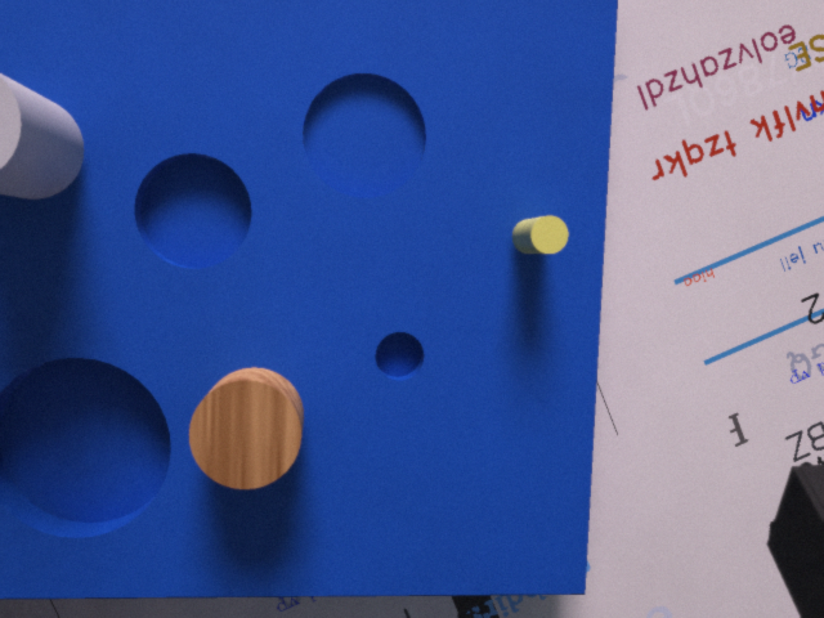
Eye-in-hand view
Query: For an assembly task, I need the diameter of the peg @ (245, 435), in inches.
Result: 1.0
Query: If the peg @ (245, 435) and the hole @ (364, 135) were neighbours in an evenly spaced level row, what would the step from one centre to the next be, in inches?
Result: 3.0
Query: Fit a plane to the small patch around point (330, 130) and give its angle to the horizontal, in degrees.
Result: 0
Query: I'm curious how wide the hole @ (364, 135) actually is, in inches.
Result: 1.2
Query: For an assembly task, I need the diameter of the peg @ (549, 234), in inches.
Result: 0.3
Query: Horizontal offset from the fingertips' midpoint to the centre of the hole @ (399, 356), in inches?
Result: 0.6
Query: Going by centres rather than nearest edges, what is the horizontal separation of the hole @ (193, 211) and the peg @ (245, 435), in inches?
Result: 2.1
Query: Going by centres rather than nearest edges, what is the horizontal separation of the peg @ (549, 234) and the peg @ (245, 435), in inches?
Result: 3.3
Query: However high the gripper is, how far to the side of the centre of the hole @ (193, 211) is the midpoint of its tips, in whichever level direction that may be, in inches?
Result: 2.2
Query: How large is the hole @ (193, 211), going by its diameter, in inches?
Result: 1.1
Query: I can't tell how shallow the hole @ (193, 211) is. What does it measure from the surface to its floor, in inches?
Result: 0.3
